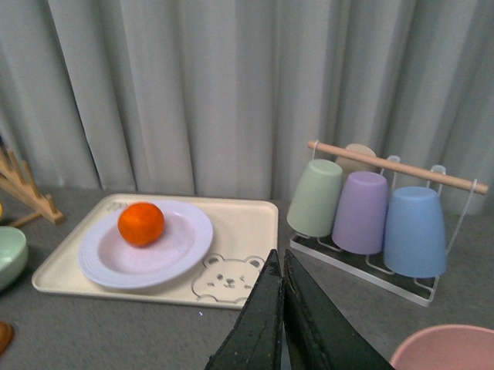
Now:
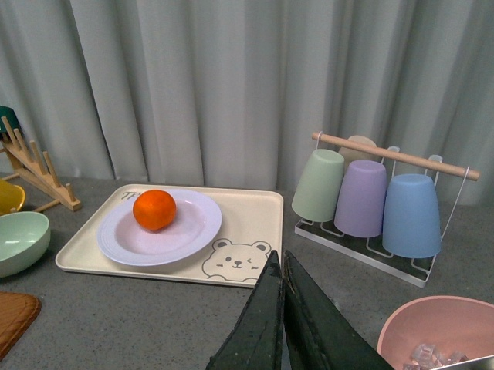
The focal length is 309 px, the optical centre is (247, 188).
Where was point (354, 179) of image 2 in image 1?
[353, 192]
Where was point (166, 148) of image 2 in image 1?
[154, 156]
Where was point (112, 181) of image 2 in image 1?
[98, 190]
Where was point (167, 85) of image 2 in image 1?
[154, 91]
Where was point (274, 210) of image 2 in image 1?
[268, 222]
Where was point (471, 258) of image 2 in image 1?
[475, 273]
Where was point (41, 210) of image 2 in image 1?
[21, 223]
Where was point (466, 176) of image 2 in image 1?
[474, 190]
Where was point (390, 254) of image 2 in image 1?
[392, 271]
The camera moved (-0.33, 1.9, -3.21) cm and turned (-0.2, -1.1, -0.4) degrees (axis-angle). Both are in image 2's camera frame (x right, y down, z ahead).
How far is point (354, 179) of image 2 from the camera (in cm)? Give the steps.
Same point in image 1: (353, 192)
Lens distortion: small
With the camera's turn undone = (353, 192) rotated by (0.2, 1.1, 0.4) degrees = (360, 192)
Shift in y = 192 - 179 = 13 px
Pixels from centre = 192 - 188 = 4 px
Depth = (focal length * move down - pixels from centre * move ahead) / shift = (309 * 1.9 - 4 * (-3.21)) / 13 = (587.1 - (-12.84)) / 13 = 599.94 / 13 = 46.1 cm
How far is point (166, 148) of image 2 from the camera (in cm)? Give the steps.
Same point in image 1: (154, 156)
Lens distortion: small
With the camera's turn undone = (154, 156) rotated by (0.2, 1.1, 0.4) degrees = (161, 154)
Shift in y = 154 - 148 = 6 px, too small to triangulate
Depth by eye: about 69.5 cm
